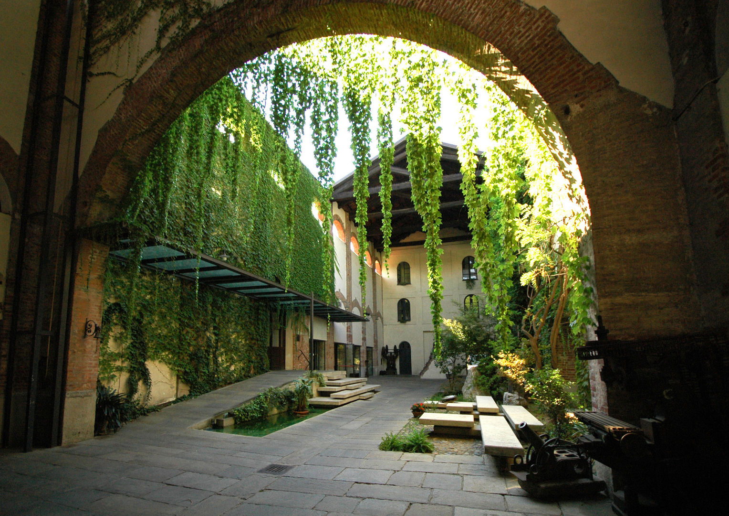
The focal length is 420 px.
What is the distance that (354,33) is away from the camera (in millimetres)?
4945

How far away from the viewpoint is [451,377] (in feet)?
43.0

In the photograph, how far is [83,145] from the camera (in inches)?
252

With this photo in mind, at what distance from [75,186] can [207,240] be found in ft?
13.2

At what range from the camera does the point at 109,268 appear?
7.57 metres

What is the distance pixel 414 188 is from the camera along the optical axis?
4352 millimetres

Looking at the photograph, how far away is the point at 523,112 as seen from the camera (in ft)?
14.5

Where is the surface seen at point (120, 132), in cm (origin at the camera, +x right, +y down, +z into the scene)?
(-353, -182, 609)

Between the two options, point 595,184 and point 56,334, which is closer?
point 595,184

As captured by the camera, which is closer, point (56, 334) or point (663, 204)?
point (663, 204)

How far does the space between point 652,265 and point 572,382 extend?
533cm

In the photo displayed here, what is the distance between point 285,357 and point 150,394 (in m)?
5.88

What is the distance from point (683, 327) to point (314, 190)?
561 inches

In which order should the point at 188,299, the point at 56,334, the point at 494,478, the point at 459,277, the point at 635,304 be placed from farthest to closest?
the point at 459,277 → the point at 188,299 → the point at 56,334 → the point at 494,478 → the point at 635,304

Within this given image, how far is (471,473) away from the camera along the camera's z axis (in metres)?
4.43

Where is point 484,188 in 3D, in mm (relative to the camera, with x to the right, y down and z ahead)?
(1205, -697, 4234)

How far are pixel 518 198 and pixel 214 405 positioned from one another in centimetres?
1043

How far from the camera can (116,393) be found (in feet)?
24.5

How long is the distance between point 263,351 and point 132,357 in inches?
198

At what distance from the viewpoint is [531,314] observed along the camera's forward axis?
997cm

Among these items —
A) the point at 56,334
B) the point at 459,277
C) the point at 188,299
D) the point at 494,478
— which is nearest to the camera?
the point at 494,478

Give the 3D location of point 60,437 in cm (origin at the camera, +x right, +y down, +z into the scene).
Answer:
(-415, 244, 575)

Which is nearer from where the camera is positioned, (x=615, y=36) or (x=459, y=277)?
(x=615, y=36)
